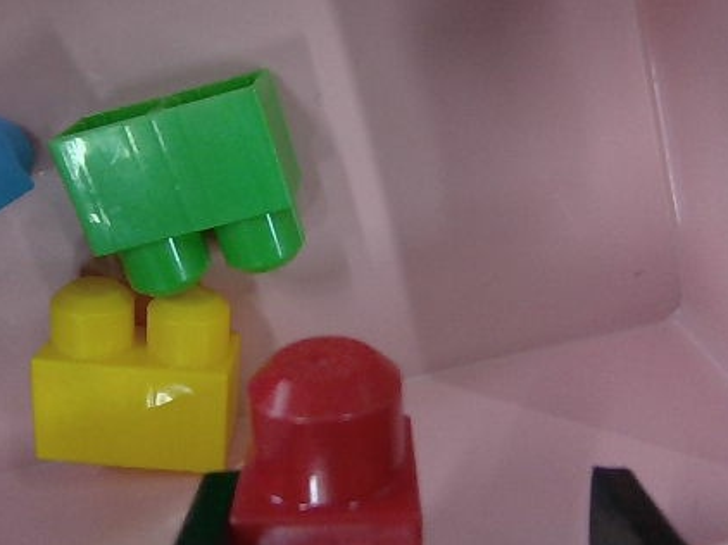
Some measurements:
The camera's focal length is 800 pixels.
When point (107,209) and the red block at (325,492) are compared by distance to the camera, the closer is the red block at (325,492).
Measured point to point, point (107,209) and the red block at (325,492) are 12.6 cm apart.
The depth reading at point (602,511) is 14.8 cm.
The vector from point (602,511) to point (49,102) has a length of 21.1 cm.
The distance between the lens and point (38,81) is 26.0 cm.
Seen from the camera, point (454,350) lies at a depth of 29.4 cm.
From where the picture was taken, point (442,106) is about 26.2 cm away.
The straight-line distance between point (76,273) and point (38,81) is 6.8 cm.
